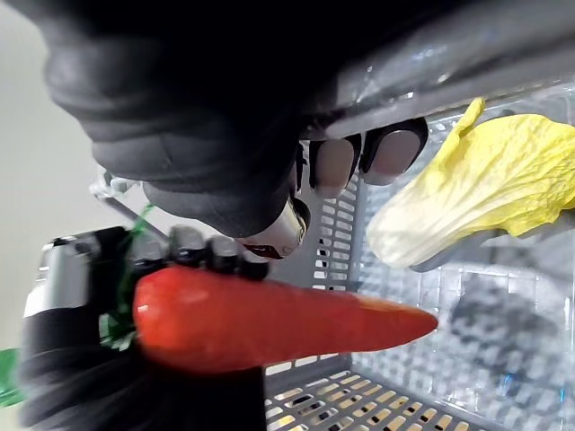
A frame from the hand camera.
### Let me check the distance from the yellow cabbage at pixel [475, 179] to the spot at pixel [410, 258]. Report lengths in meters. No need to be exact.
roughly 0.10 m

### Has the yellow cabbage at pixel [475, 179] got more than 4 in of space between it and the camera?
yes

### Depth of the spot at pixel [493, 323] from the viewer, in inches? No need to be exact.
roughly 10 in

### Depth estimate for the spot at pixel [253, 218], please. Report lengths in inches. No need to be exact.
roughly 3 in

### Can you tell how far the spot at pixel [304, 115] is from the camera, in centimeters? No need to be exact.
roughly 7 cm

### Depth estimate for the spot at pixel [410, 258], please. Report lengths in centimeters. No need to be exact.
roughly 29 cm

